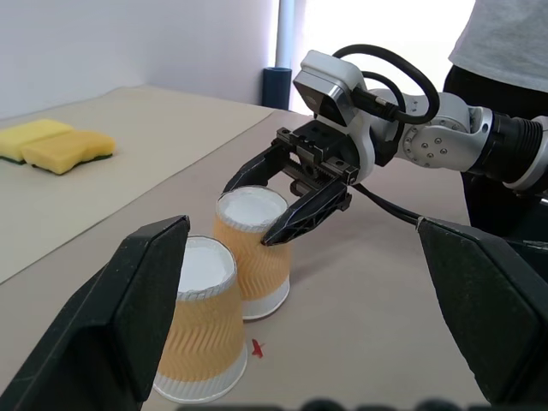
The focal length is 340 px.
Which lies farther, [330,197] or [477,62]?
[477,62]

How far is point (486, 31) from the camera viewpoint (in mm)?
815

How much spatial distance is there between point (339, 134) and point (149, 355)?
23.8 cm

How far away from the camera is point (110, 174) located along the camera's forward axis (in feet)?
1.533

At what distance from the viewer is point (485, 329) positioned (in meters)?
0.071

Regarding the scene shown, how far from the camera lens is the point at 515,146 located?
28.7cm

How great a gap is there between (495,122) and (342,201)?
154 millimetres

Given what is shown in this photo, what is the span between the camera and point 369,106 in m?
0.242

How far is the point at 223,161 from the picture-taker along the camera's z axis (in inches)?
21.01

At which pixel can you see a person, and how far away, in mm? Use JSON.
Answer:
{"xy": [504, 51], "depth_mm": 796}

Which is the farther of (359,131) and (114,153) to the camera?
(114,153)

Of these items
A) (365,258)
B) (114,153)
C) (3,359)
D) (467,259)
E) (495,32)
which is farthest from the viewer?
(495,32)

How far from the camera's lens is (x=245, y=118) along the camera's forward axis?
0.738 m

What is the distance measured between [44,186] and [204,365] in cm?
36.1

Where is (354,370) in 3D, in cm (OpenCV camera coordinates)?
(5.6, 11.6, 23.7)

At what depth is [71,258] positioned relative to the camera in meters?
0.316

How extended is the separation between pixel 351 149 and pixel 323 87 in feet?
0.207

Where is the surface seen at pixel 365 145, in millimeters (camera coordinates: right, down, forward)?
(74, -49, 276)
